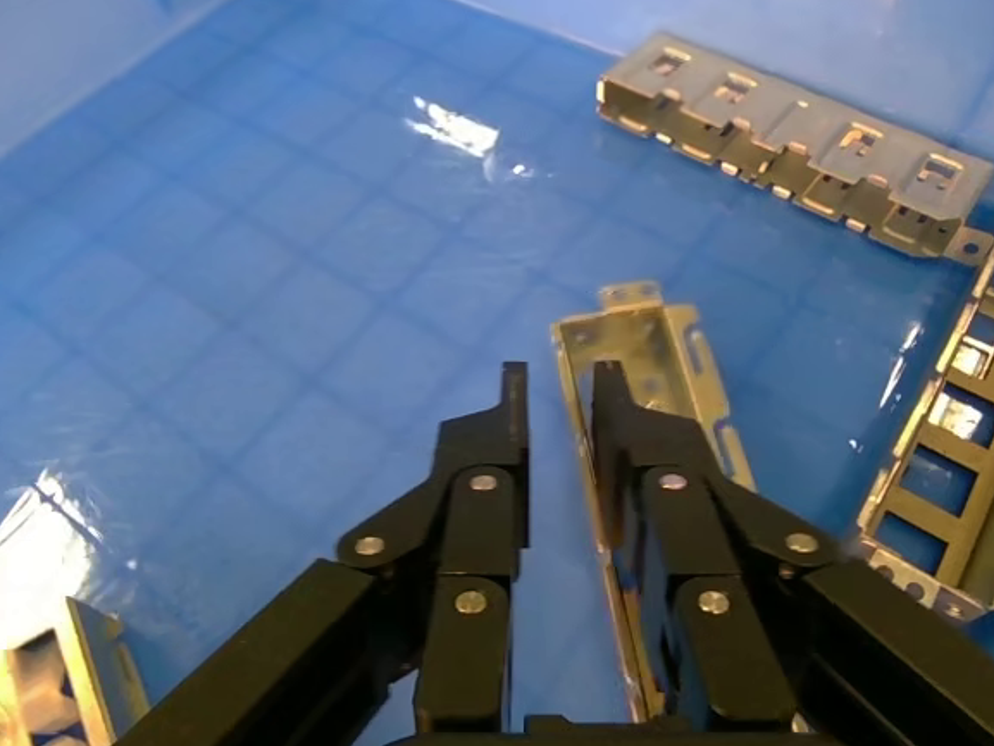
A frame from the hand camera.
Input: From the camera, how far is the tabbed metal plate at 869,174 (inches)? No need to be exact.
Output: about 8 in
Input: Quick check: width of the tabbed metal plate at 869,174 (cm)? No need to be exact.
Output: about 3 cm
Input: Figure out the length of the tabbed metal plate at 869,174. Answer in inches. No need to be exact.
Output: about 5 in
